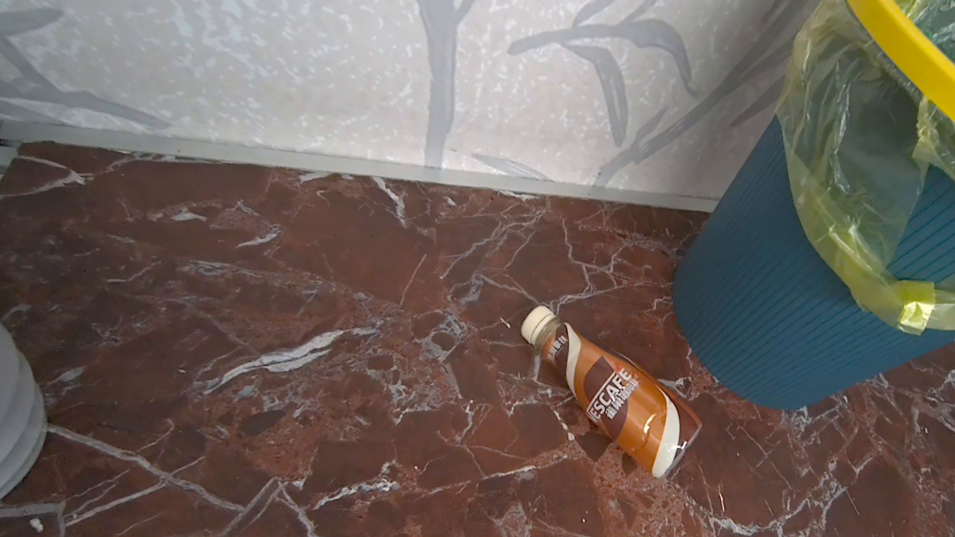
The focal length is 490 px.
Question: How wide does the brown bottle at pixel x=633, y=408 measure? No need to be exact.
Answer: 50 millimetres.

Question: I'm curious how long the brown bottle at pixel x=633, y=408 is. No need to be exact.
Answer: 166 millimetres.

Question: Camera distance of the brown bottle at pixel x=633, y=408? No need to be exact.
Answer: 377 millimetres.

